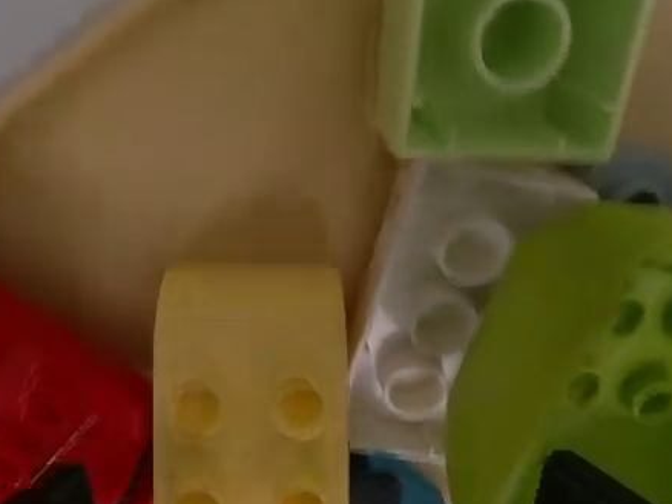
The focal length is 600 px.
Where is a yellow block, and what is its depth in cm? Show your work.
Pixel: (250, 446)
Opposite edges: (154, 410), (347, 410)
Apparent span = 347 - 154 = 193 px
Real span ~ 3.3 cm
Distance = focal length * real span / apparent span = 600 * 3.3 / 193 = 10.3 cm
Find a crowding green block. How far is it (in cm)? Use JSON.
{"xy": [525, 345], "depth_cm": 10.0}
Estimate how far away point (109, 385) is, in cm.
10.7
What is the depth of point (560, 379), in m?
0.090
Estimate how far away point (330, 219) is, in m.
0.120
